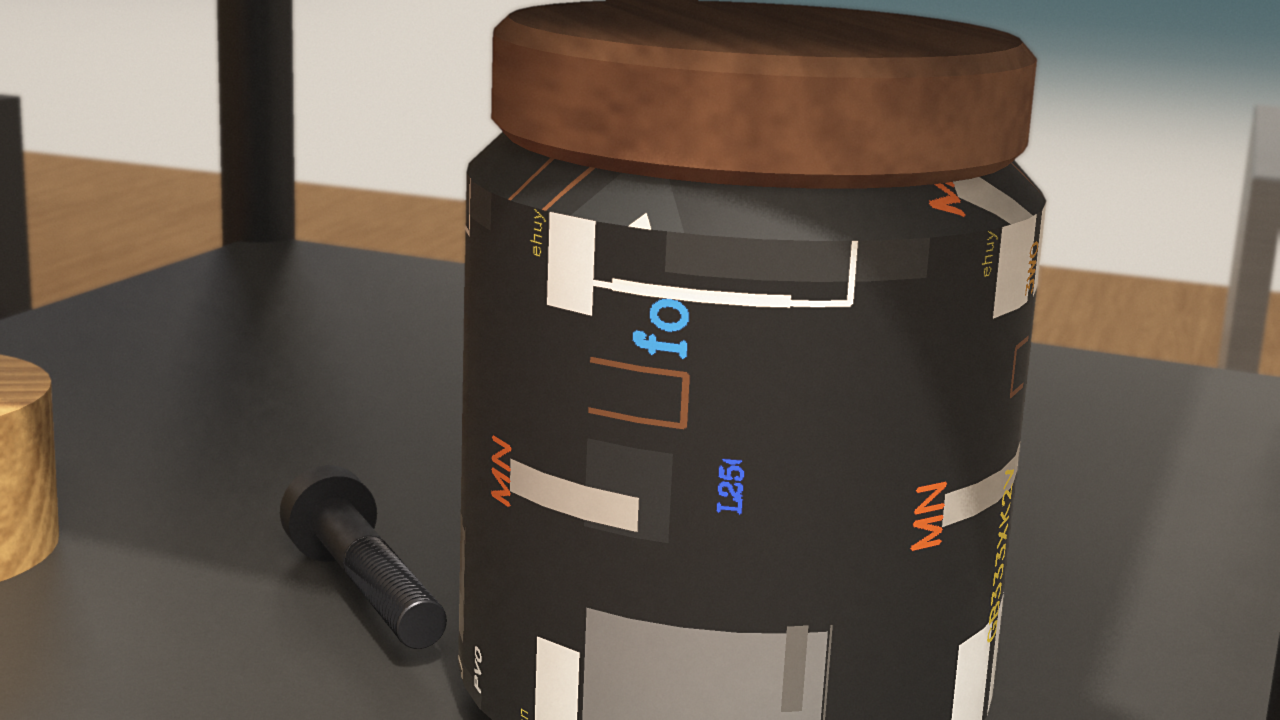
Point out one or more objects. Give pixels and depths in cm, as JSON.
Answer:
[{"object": "jar", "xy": [744, 362], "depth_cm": 20.5}]

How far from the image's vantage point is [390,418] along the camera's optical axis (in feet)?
1.22

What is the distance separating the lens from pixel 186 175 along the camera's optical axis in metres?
5.56

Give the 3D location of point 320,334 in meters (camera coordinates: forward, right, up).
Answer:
(0.432, -0.077, 0.006)

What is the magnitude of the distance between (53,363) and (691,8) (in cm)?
21.1

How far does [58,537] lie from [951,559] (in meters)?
0.16

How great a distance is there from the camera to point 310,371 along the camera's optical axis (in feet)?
1.32

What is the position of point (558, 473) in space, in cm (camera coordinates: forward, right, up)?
(21.7, -1.0, -1.4)

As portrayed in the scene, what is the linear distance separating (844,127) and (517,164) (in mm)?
43

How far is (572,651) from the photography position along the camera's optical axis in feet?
0.73

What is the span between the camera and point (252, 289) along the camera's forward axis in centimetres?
47.0

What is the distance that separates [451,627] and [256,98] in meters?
0.27

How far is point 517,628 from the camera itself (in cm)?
22.8

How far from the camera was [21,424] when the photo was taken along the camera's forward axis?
0.28 meters

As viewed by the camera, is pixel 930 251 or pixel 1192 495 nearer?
pixel 930 251

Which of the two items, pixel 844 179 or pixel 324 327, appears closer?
pixel 844 179

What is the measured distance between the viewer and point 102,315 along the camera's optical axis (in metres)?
0.44

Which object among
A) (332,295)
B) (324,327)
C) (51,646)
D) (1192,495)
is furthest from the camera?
(332,295)
